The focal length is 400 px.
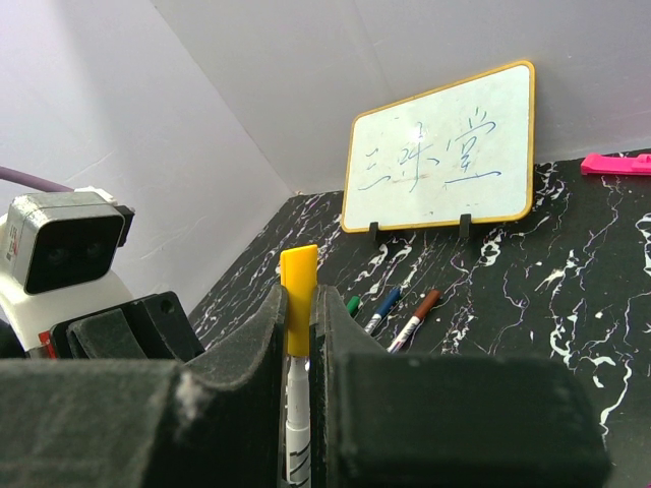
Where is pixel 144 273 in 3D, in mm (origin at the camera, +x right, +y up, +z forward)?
(-357, -52, 786)

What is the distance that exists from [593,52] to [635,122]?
0.336 feet

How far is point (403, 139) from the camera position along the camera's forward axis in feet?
2.021

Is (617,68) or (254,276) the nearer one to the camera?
(617,68)

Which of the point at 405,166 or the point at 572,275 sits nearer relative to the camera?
the point at 572,275

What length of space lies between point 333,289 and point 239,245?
80.4cm

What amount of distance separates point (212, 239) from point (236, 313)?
234mm

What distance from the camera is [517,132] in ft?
1.618

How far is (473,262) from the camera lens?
1.615 ft

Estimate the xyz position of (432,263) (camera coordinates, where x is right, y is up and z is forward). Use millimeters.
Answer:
(141, -21, 531)

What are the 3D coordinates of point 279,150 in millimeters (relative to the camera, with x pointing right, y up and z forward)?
(-108, 222, 920)

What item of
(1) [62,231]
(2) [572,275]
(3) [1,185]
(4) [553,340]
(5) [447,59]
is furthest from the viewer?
(3) [1,185]

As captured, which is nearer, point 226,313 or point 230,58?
point 226,313

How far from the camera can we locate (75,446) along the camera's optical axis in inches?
1.15

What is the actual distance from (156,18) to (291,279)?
0.868 metres

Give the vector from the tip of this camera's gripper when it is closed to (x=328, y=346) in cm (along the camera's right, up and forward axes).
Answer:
(0.8, -0.5, -6.2)

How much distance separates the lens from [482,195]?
0.506 m

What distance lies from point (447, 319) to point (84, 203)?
0.375 m

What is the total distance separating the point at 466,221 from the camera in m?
0.501

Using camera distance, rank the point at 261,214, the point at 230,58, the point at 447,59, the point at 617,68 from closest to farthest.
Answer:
the point at 617,68, the point at 447,59, the point at 230,58, the point at 261,214

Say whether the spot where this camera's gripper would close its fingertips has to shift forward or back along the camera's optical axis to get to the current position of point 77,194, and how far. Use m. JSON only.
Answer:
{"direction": "forward", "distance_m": 0.043}

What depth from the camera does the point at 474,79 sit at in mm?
552

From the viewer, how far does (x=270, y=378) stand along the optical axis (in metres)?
0.084

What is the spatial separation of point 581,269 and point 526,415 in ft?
1.456

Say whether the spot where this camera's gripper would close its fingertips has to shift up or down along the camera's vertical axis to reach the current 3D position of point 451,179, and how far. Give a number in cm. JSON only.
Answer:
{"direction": "up", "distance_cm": 11.0}

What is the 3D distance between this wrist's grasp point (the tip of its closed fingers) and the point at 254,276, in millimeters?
648

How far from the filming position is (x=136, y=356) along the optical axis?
0.178 m
